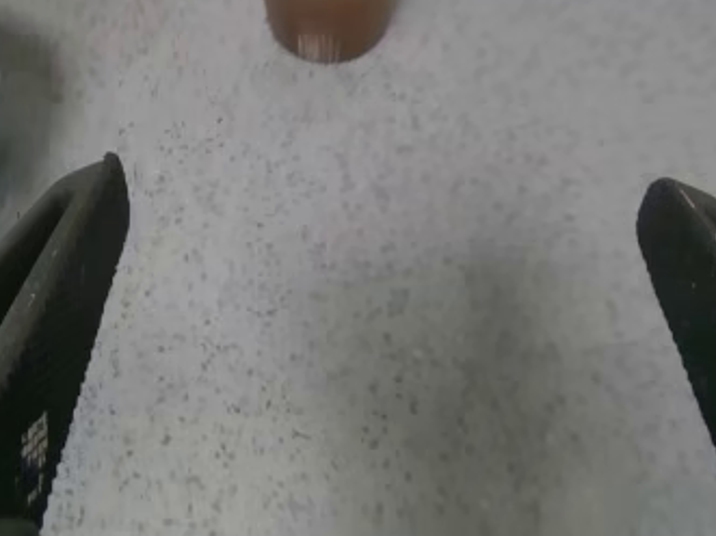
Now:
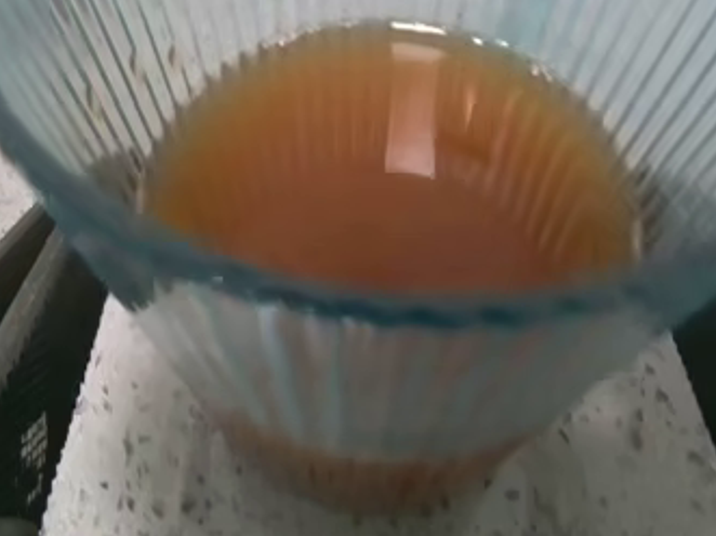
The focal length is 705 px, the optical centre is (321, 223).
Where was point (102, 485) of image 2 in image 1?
[236, 59]
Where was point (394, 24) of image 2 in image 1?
out of view
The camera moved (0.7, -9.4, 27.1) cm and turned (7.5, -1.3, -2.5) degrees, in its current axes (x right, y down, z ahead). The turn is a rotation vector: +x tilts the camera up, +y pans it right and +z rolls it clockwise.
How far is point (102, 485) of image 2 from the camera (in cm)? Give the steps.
Match in image 1: (236, 59)
Lens distortion: small
Corrected for the turn = (236, 59) rotated by (-7.5, 1.3, 2.5) degrees = (259, 151)
Shift in y = 151 - 485 = -334 px
Pixels from centre = 151 - 223 = -72 px
Depth = (focal length * move down - pixels from centre * move ahead) / shift = (705 * (-9.4) - (-72) * 27.1) / (-334) = (-6627 - (-1951.2)) / (-334) = -4675.8 / (-334) = 14.0 cm
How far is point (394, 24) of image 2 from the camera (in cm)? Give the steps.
Match in image 1: out of view, so can't triangulate
Depth by eye: about 13.5 cm
